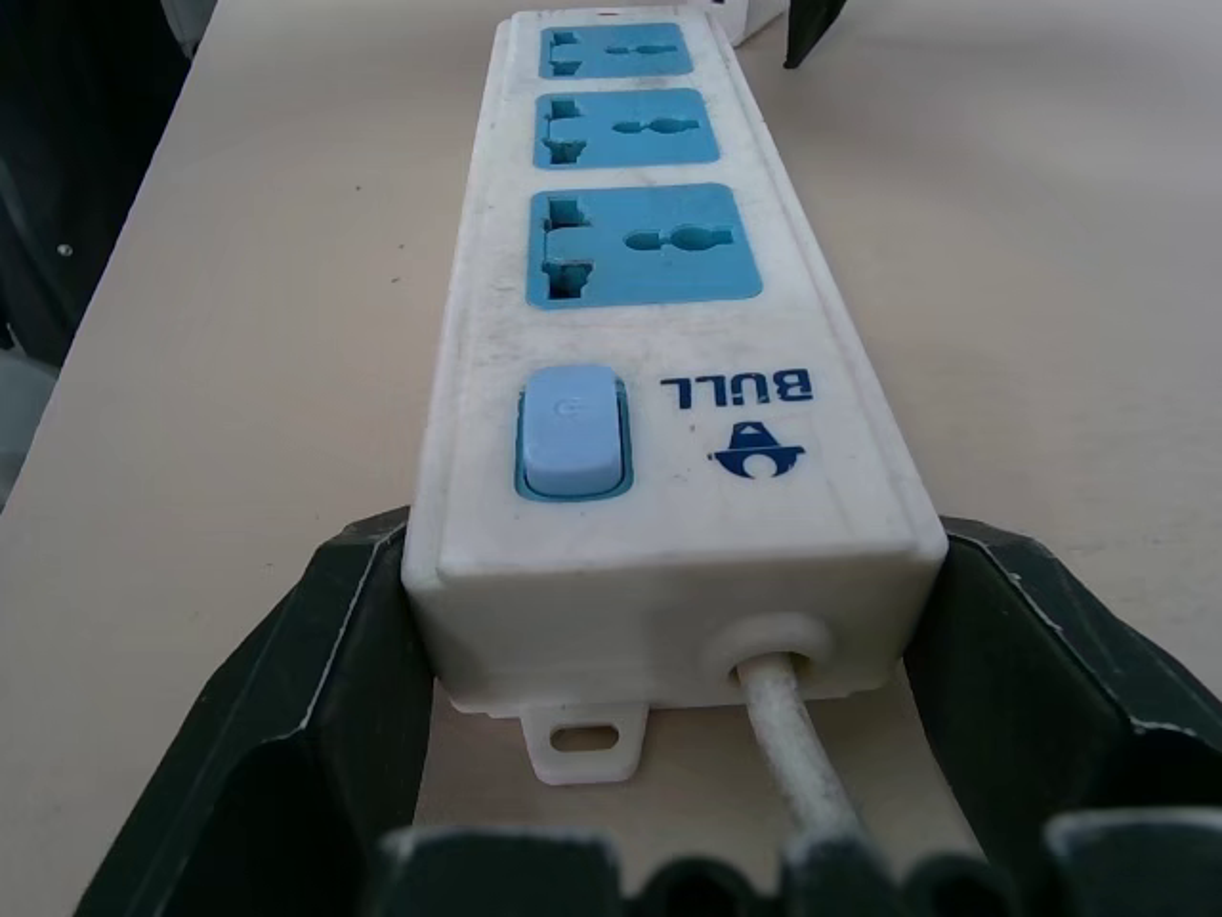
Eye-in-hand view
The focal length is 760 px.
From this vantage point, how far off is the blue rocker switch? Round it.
3 inches
